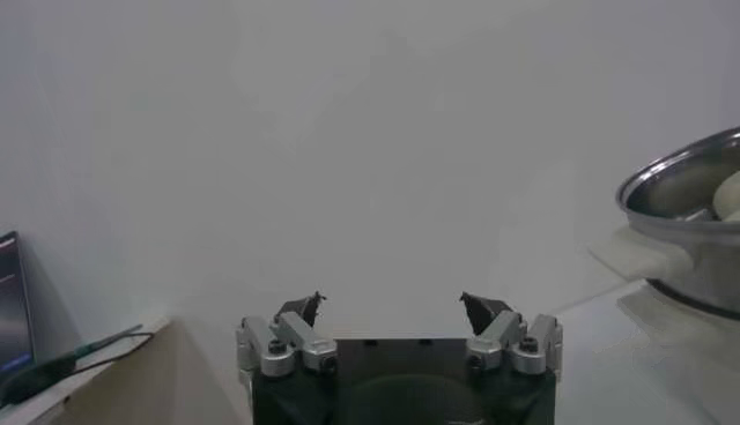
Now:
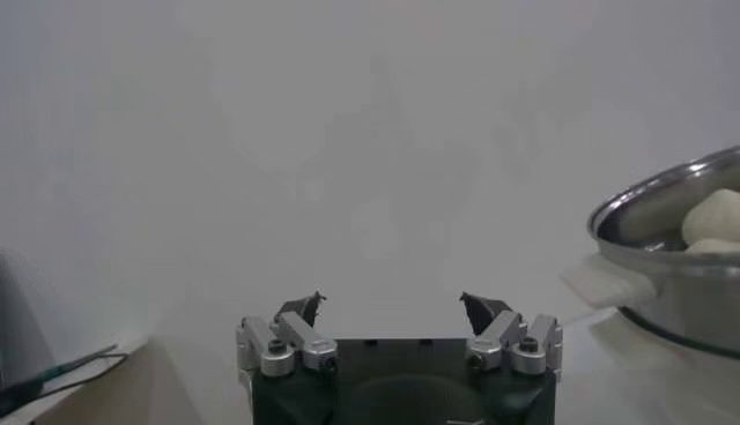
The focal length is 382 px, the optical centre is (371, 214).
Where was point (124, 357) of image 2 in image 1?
[150, 336]
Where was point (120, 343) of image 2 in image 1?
[145, 323]
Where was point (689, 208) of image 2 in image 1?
[723, 179]
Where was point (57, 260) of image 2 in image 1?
[80, 243]
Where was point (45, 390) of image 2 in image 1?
[78, 367]
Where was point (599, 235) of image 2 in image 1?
[629, 206]
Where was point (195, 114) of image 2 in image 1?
[210, 94]
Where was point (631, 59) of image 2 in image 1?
[660, 25]
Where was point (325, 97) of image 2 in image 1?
[340, 73]
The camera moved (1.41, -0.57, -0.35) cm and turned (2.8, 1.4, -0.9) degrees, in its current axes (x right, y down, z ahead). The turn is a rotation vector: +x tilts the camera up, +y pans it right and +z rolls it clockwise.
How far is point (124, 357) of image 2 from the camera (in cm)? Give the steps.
In image 1: (150, 336)
Lens distortion: small
Without the rotation = (150, 336) rotated by (-2.8, -1.4, 0.9) degrees = (131, 355)
Shift in x = 131 − 124 = 7 px, too small to triangulate
Depth ≈ 56.4 cm
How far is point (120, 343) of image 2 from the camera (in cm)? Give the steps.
In image 1: (145, 323)
Lens distortion: small
Without the rotation = (145, 323) rotated by (-2.8, -1.4, 0.9) degrees = (127, 342)
Shift in x = 127 − 120 = 7 px, too small to triangulate
Depth ≈ 65.6 cm
